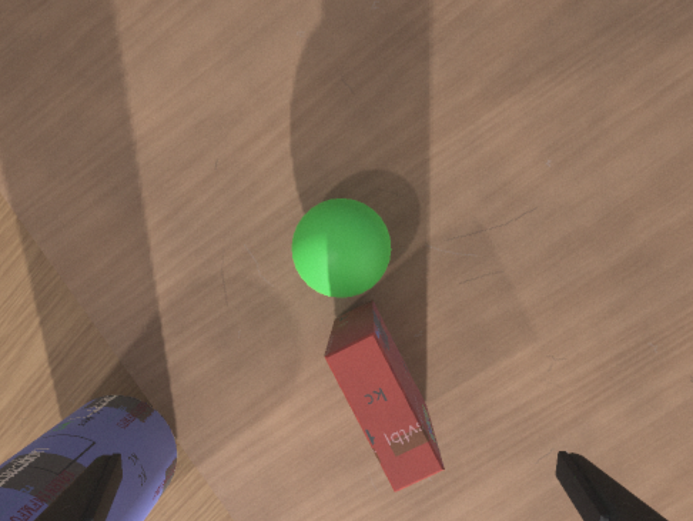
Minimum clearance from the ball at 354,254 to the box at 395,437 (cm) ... 0.7cm
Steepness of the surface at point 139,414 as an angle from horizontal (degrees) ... 90°
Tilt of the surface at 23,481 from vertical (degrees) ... 0°
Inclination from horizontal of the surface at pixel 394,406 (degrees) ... 0°
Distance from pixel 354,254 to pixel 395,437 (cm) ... 7.1cm
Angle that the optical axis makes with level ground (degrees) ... 85°
